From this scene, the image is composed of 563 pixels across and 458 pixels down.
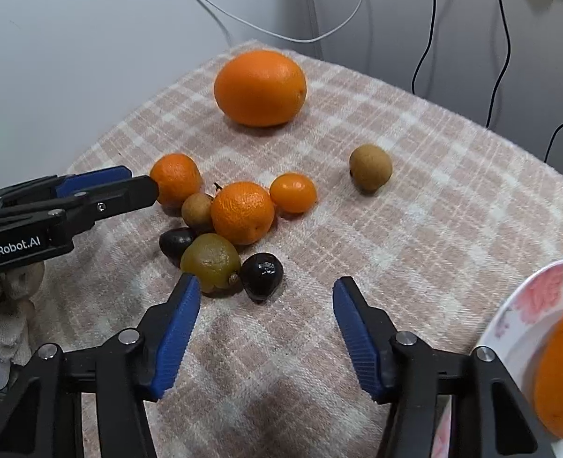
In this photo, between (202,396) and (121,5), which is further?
(121,5)

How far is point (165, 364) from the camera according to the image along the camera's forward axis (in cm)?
7.2

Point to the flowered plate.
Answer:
(510, 324)

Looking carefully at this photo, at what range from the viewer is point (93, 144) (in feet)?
0.893

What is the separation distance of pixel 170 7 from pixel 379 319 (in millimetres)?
366

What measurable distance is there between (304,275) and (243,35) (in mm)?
361

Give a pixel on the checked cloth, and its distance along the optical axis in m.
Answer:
[425, 211], 0.168 m

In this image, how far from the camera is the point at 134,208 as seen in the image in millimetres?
151

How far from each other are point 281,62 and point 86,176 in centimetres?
16.8

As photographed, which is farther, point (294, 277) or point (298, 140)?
point (298, 140)

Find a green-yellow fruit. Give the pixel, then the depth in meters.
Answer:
[211,261], 0.148 meters

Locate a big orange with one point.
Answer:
(260, 88)

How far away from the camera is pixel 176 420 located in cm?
12.4

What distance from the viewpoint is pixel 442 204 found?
0.168 metres

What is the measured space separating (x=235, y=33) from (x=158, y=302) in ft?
1.197

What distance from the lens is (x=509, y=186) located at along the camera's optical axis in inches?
6.46

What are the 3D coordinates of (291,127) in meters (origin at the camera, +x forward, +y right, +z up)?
(0.226, 0.009, 0.083)

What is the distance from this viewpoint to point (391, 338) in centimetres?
8.0

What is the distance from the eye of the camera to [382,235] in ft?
0.544

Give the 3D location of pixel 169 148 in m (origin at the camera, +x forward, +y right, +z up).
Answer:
(0.239, -0.100, 0.072)

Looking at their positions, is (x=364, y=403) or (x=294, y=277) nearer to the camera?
(x=364, y=403)

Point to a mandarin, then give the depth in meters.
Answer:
(175, 179), 0.178 meters
